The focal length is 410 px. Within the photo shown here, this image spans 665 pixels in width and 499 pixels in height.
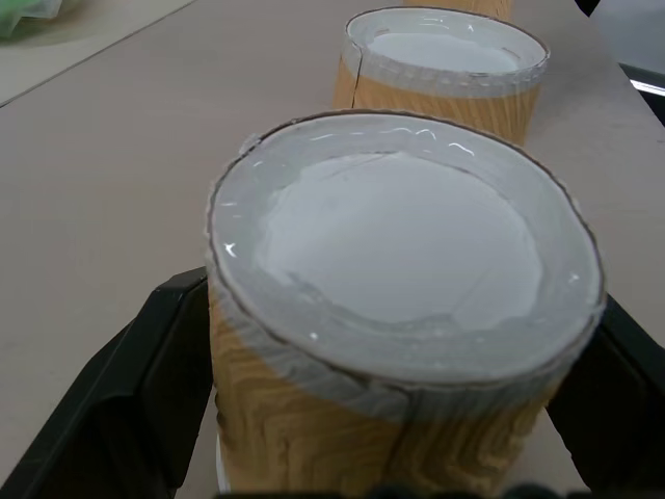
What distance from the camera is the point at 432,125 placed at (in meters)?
0.077

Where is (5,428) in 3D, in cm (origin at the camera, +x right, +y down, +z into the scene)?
(-8.5, 4.7, 10.5)

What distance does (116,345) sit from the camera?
0.064 metres

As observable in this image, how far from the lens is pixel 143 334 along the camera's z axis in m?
0.065

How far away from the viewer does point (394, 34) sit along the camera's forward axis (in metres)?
0.116

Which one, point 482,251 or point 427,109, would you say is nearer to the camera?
point 482,251

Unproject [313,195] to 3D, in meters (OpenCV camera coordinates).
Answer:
(-0.003, -0.009, 0.068)

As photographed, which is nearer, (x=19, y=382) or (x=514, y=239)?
(x=514, y=239)

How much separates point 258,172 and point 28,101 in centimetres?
24.5

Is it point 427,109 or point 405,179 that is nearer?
point 405,179

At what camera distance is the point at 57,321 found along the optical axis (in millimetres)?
129

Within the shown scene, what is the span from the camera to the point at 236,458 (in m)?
0.068

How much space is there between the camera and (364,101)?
110 mm

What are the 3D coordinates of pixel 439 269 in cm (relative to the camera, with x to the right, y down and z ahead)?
(1.5, 0.3, 6.1)

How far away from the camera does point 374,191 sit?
68 mm

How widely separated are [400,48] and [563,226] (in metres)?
0.065

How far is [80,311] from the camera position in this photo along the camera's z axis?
0.434 ft

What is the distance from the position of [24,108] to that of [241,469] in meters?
0.253

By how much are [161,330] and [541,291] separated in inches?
2.33

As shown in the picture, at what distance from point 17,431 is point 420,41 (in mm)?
150
